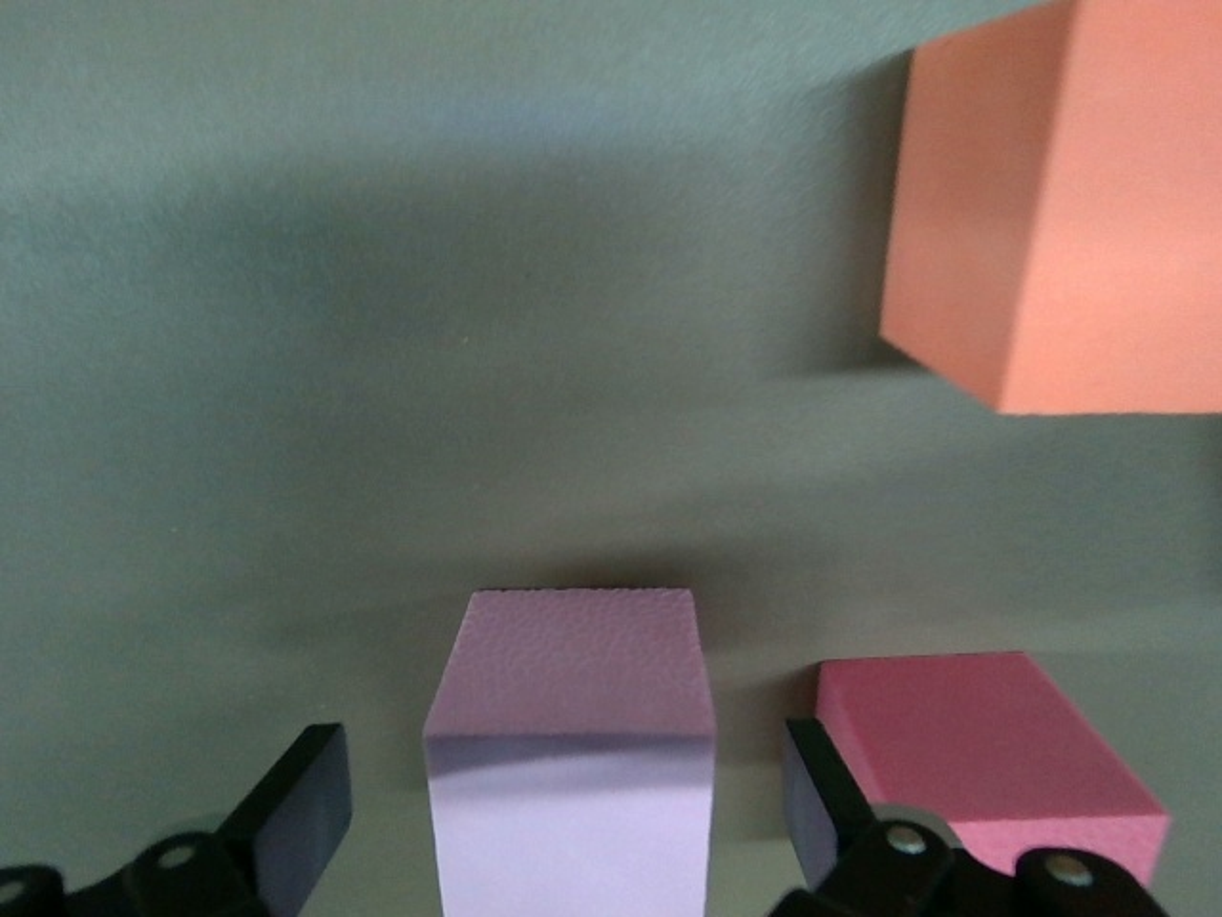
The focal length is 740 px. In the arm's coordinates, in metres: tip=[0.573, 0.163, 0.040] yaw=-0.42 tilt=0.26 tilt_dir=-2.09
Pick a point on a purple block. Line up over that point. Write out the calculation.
Purple block: at (568, 747)
Where the gripper would land: (567, 730)
Offset right in the image ~ 0.002 m
Offset up in the image ~ 0.013 m (as if seen from straight overhead; perspective puts the point's pixel below the landing spot)
Image right, in the arm's axes = (cos(yaw), sin(yaw)) = (cos(-0.42), sin(-0.42)) = (0.913, -0.408)
Image up, in the arm's axes = (-sin(yaw), cos(yaw)) = (0.408, 0.913)
Move = offset right * image right + offset up * image up = 0.002 * (0.913, -0.408) + 0.013 * (0.408, 0.913) = (0.007, 0.011) m
New position = tip + move = (0.573, 0.163) + (0.007, 0.011) = (0.580, 0.174) m
Distance to move = sqrt(0.007**2 + 0.011**2) = 0.013 m
Lined up before the move (within 0.02 m)? 0.013 < 0.02, so yes
